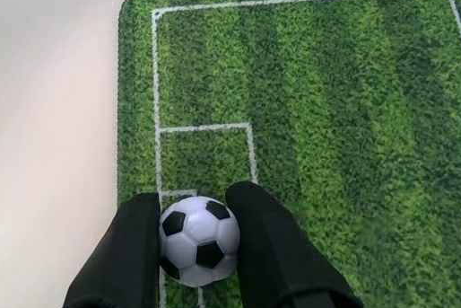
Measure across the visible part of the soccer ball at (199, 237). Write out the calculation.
Physical size ≈ 2.2 cm
Edges: (199, 196), (199, 287)
Size in pixels = 287 - 196 = 91 px
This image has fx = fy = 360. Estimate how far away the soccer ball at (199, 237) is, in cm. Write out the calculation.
Distance = focal length * physical size / size in pixels = 360 * 2.2 / 91 = 8.7 cm
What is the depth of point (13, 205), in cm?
12.1
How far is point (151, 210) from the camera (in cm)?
8.5
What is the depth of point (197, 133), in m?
0.117
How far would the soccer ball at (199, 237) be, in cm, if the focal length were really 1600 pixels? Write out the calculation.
Distance = focal length * physical size / size in pixels = 1600 * 2.2 / 91 = 38.7 cm
